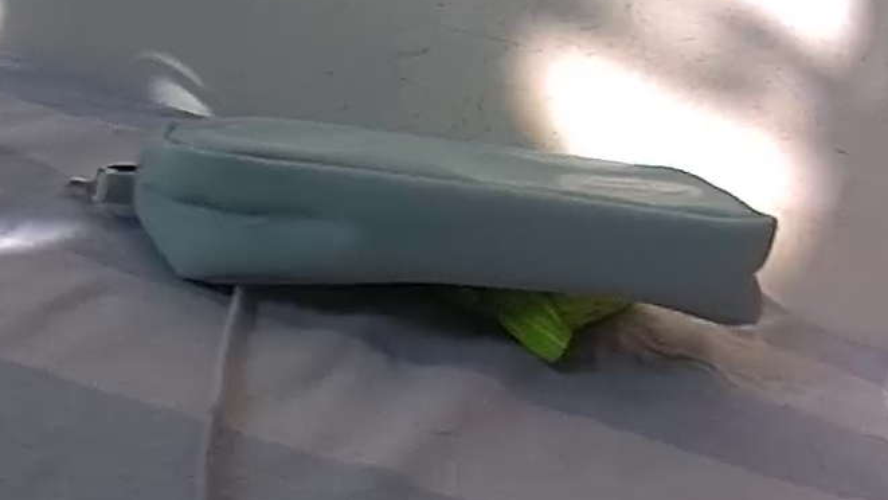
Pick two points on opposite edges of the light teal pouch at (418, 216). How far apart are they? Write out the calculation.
Physical span ≈ 24.0 cm
Edges: (72, 190), (773, 243)
Apparent span = sqrt((773 - 72)^2 + (243 - 190)^2) = 703 px
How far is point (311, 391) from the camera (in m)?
0.256
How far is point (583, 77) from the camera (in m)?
0.439
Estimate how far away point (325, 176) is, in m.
0.279
